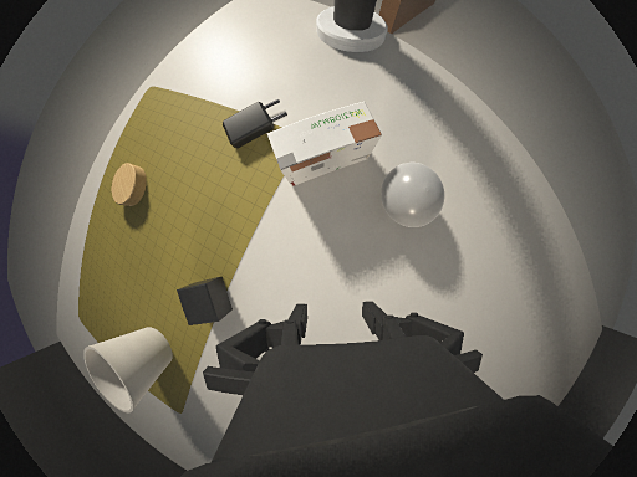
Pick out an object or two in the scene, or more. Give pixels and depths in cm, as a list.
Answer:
- box [325, 142]: 14.9 cm
- cylinder [128, 185]: 19.2 cm
- cube [204, 301]: 17.8 cm
- ball [412, 194]: 15.5 cm
- cup [130, 364]: 14.1 cm
- plug [250, 123]: 19.2 cm

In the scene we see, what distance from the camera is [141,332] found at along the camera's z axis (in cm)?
19.5

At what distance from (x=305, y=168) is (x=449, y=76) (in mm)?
240

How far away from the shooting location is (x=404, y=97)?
20.5 cm

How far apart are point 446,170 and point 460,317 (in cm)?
16.6

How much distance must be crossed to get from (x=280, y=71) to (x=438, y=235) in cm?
25.3

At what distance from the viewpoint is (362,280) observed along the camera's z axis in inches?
8.35

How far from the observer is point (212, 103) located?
8.22 inches

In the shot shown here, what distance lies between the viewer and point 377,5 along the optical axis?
0.946 metres

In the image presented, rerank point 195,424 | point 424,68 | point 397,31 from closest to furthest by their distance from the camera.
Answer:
1. point 424,68
2. point 195,424
3. point 397,31

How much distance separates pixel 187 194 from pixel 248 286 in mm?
120

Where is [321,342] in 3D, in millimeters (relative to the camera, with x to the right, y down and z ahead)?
(3, 107, 215)

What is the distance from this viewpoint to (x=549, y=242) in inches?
8.09

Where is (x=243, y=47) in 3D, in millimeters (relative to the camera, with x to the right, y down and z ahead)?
(-98, -248, 206)

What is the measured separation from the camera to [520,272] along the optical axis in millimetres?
208

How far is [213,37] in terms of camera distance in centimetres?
20.6

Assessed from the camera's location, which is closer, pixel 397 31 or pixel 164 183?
pixel 164 183

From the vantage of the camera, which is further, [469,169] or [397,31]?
[397,31]
